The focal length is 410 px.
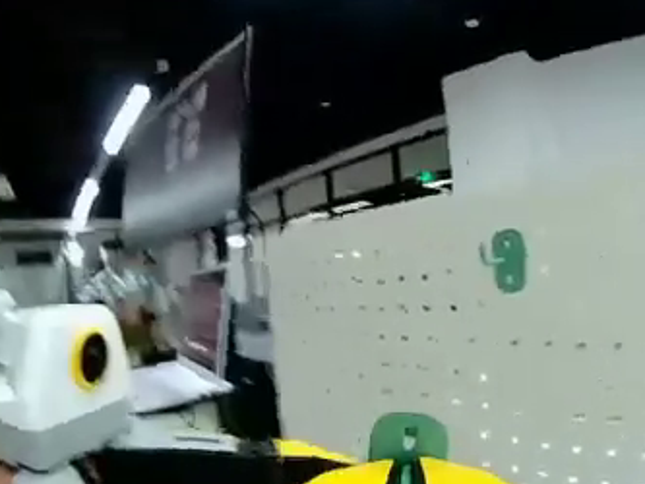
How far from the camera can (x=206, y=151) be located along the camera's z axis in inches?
28.70

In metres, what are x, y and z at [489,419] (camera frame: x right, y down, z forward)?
(0.124, 0.137, 0.274)

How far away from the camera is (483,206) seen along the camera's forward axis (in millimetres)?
284

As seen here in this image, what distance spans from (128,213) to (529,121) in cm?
252.7

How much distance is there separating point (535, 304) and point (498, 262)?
42mm

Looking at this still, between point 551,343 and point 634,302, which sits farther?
point 551,343

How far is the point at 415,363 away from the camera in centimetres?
33.2

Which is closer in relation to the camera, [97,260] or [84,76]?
[84,76]

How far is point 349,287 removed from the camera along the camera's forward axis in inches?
15.63

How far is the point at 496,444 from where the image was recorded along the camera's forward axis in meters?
0.267

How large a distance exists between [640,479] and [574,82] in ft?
9.666

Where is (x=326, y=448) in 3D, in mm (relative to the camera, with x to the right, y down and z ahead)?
(-3, 235, 429)

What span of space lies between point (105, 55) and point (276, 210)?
10.914 feet

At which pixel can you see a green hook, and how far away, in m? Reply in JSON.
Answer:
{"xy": [409, 444], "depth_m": 0.110}

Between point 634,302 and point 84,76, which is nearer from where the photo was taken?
point 634,302

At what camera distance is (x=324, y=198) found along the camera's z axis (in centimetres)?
491.3

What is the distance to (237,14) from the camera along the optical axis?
240.9 cm

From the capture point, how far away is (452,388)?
0.302m
